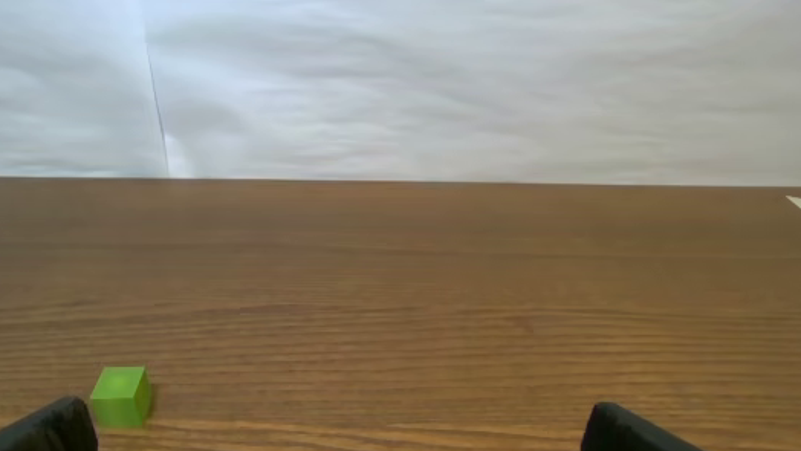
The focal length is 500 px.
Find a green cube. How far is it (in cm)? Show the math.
Pixel: (123, 395)
Edges: (119, 367), (121, 426)
Size in the image = √((121 − 119)² + (426 − 367)²) = 59 px
True size ≈ 3.6 cm
Distance = focal length × true size ÷ size in the image = 500 × 3.6 ÷ 59 = 30.5 cm
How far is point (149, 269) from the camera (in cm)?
45.2
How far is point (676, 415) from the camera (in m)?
0.315
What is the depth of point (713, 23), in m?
0.509
